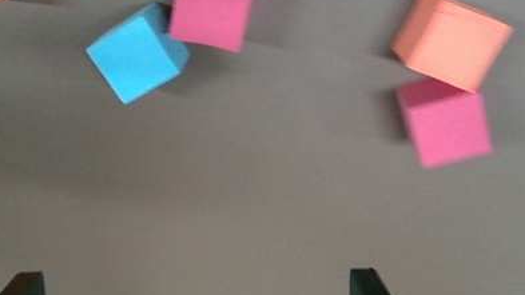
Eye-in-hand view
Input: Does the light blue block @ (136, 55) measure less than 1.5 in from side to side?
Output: no
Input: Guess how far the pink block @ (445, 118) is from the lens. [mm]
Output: 442 mm
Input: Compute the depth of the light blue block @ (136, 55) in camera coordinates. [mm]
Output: 446 mm
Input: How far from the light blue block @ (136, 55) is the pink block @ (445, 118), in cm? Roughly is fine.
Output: 27 cm
